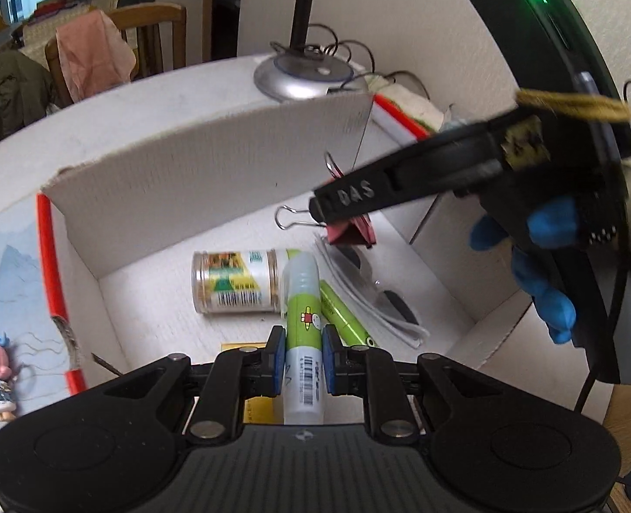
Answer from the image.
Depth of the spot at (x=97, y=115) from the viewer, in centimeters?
35.3
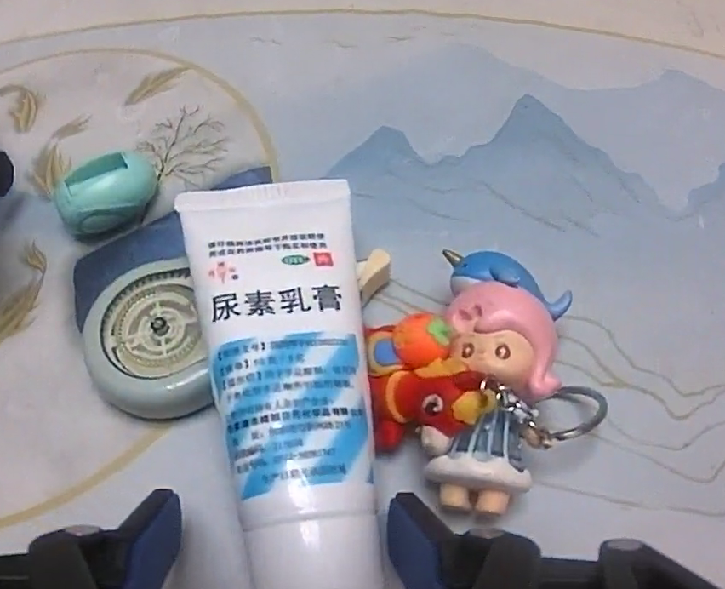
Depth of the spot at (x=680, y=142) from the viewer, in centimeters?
25.3
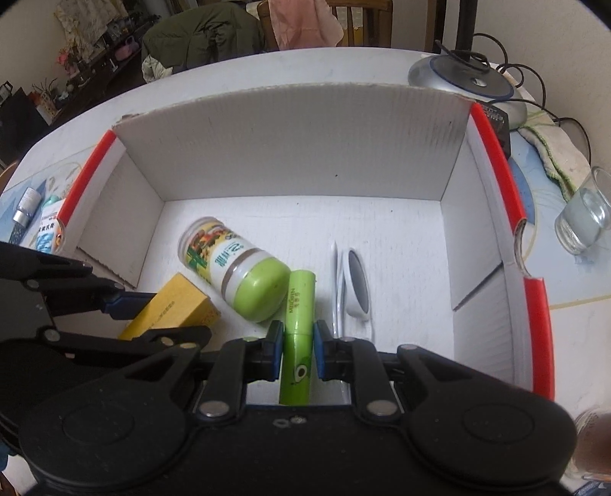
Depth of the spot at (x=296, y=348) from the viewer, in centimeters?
13.4
